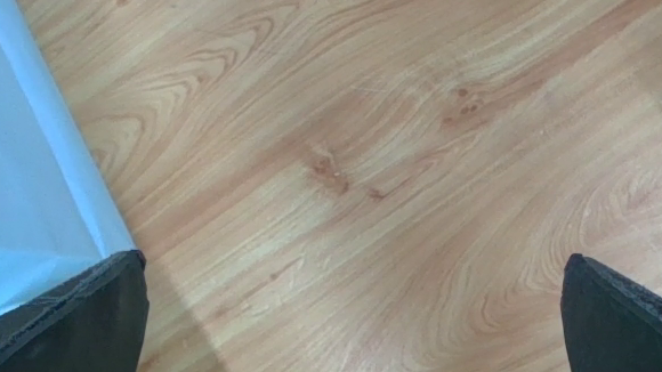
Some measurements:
Q: distance the spot at (265, 41) and the spot at (88, 350)
Use inches. Round it.
A: 14
Q: distance the spot at (462, 216) and the spot at (299, 31)
Use inches. Round it.
A: 6
Q: distance the spot at (411, 186) and the spot at (510, 64)
Use inches. Round it.
A: 4
Q: Compute the depth of the spot at (265, 41) in camera coordinates. Use inches. Round it.
A: 18
Q: At what distance from the camera does the spot at (469, 98) appear, in inches? Round it.
A: 17
Q: At what distance from the camera does the spot at (411, 186) appear, in inches? Round it.
A: 17
Q: The spot at (88, 350) is it farther from camera than the spot at (299, 31)? True or false?
A: false
Q: Need depth of the spot at (510, 64) from the camera. Use inches. Round it.
A: 17
